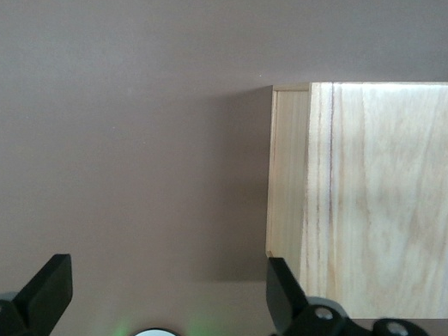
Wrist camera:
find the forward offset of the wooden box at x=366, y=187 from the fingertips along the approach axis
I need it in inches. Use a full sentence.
The approach-axis offset between the TCP and the wooden box at x=366, y=187 is 11.4 inches.
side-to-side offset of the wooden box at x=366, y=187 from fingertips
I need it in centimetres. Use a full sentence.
Measured left/right from the fingertips, the wooden box at x=366, y=187 sits 25.0 centimetres to the right.
